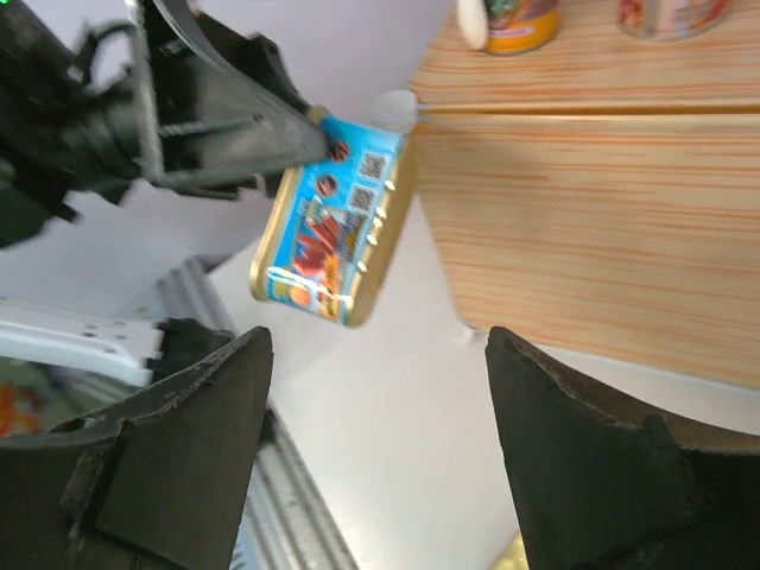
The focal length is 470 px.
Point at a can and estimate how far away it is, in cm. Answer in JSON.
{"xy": [321, 264], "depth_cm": 21.1}
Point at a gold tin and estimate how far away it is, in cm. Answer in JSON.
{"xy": [358, 299], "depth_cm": 21.1}
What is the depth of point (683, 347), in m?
0.42
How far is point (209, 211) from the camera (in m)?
0.79
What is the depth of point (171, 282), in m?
0.79
